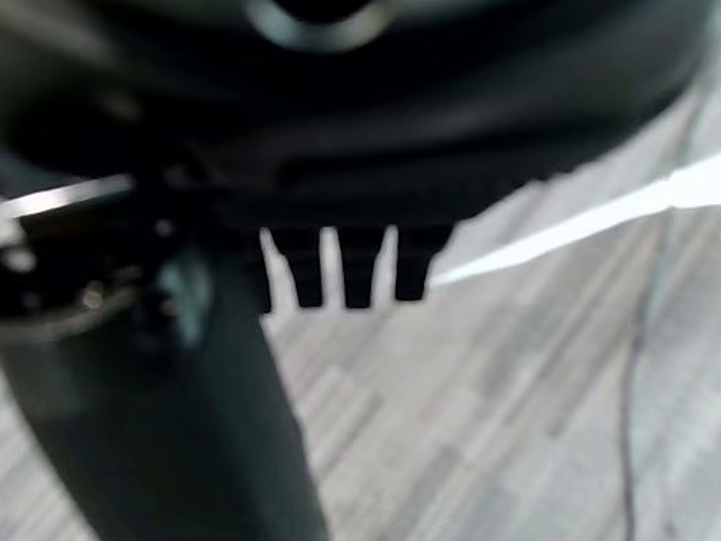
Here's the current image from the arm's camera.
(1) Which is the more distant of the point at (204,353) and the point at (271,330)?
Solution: The point at (271,330) is more distant.
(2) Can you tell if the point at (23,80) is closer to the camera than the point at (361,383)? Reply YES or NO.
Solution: YES
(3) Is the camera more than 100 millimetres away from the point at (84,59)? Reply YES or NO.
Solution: NO
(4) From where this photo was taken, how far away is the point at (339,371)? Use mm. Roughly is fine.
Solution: It's 713 millimetres away.
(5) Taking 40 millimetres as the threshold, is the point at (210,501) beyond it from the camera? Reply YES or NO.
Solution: YES
